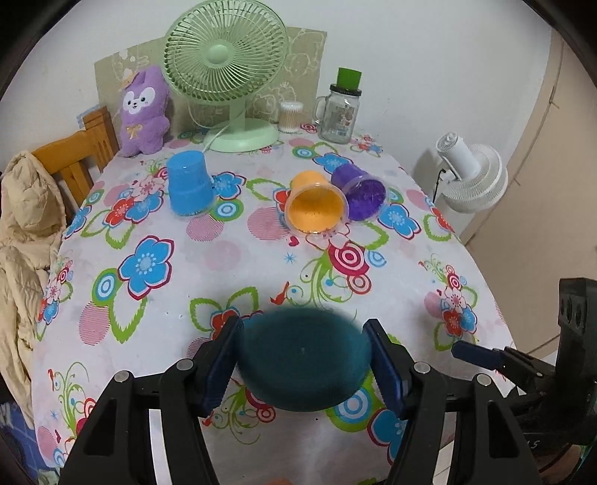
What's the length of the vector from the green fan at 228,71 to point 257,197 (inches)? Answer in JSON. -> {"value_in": 8.8}
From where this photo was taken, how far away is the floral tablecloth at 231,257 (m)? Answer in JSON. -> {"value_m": 0.265}
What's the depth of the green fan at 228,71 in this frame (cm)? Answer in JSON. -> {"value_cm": 25.8}
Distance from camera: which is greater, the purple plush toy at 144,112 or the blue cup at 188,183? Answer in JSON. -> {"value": "purple plush toy"}
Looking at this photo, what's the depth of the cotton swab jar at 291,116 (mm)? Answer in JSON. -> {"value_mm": 471}
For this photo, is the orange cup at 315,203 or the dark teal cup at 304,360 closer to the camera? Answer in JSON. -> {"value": "dark teal cup"}
